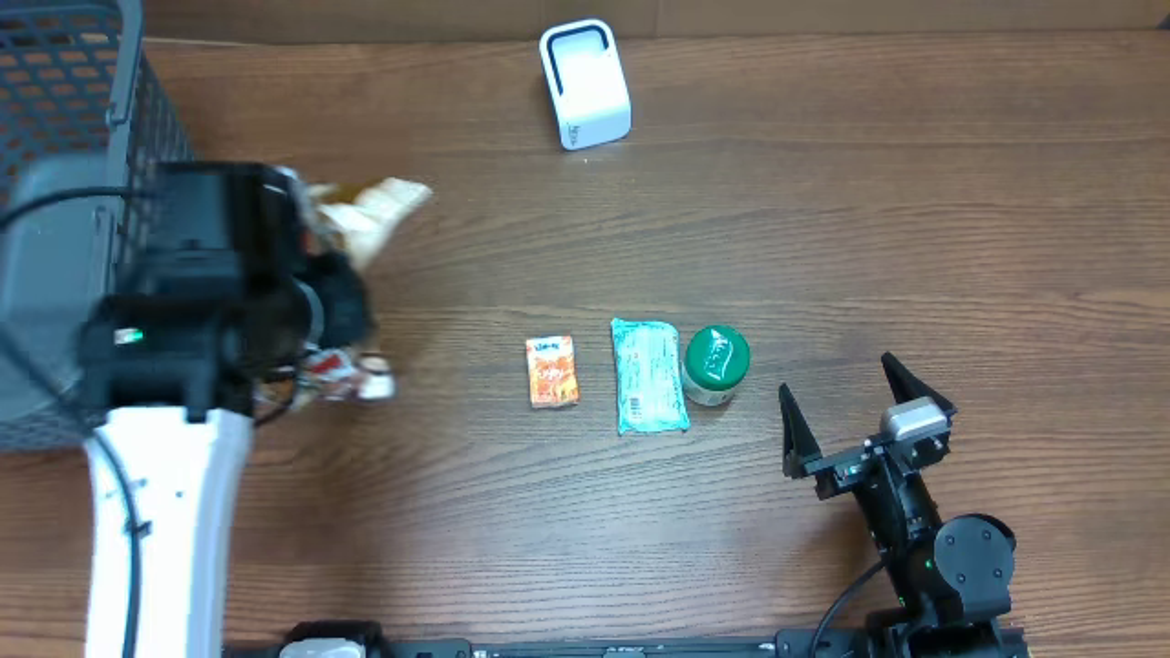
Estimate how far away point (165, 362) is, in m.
0.41
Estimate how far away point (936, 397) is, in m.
0.70
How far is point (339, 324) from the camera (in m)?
0.59
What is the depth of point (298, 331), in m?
0.54
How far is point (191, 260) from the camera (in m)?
0.47
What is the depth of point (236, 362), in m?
0.43
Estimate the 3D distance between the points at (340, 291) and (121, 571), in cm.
24.9
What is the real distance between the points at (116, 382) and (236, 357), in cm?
5.6
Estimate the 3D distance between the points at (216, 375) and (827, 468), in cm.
48.0
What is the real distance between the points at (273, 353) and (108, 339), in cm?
8.3
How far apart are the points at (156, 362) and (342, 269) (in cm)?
19.1
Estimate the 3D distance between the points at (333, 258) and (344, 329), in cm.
5.1
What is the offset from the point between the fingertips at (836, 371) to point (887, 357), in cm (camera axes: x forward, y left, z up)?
-0.2, -4.5, 1.3
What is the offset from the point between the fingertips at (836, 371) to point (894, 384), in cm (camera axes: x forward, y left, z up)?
0.3, -5.4, -1.2
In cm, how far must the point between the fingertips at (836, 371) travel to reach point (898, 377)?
5.6
